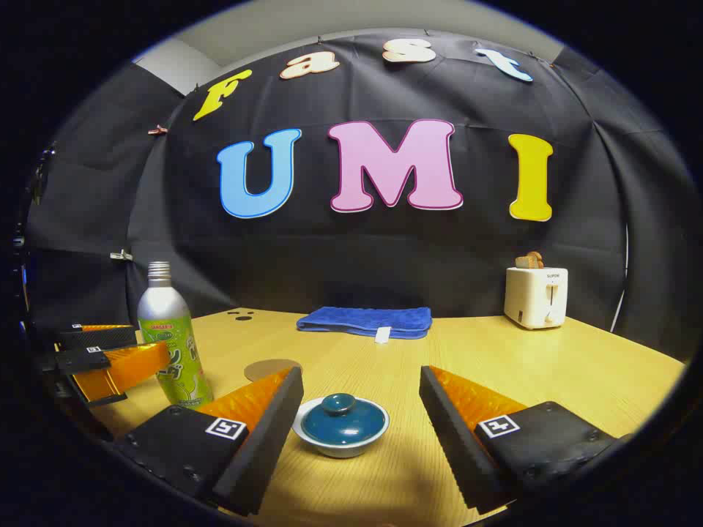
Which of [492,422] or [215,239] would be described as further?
[215,239]

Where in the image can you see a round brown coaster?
(271, 369)

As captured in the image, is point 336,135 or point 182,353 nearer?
point 182,353

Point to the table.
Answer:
(550, 366)

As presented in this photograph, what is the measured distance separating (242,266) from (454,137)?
2.943 feet

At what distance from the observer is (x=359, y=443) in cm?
11.9

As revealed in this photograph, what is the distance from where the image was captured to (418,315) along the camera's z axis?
65.2 centimetres

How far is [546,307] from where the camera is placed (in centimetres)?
41.6

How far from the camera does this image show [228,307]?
2.956 ft

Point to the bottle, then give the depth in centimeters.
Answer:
(172, 337), 17.3 centimeters

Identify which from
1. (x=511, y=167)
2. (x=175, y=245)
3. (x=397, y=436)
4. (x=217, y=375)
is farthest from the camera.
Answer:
(x=175, y=245)

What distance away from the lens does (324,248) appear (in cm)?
74.8

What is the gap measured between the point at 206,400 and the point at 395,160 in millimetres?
748

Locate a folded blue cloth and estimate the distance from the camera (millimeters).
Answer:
[365,320], 636 millimeters

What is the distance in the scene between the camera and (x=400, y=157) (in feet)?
2.04

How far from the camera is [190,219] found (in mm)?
840

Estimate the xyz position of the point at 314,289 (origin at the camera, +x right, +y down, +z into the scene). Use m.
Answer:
(-0.127, 0.100, 0.791)

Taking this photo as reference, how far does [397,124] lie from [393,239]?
0.42 metres

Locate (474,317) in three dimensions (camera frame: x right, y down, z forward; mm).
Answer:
(402, 199, 679)

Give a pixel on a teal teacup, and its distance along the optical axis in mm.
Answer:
(341, 424), 134 mm

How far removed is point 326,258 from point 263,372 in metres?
0.48

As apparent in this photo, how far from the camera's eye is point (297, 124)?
673 mm

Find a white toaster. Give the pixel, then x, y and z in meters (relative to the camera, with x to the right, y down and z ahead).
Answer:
(536, 296), at (0.447, 0.088, 0.436)
